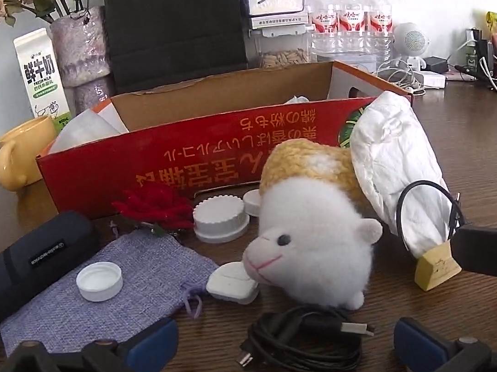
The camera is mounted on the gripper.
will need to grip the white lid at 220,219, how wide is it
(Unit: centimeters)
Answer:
The white lid at 220,219: about 3.9cm.
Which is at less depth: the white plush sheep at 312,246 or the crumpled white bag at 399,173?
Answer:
Looks like the white plush sheep.
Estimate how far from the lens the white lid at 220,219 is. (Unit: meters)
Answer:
Close to 0.227m.
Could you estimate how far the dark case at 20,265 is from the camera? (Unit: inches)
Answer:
I'd estimate 6.9in.
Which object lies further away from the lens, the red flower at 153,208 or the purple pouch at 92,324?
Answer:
The red flower, I'd say.
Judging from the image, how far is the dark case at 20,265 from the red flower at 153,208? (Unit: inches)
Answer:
approx 4.0in
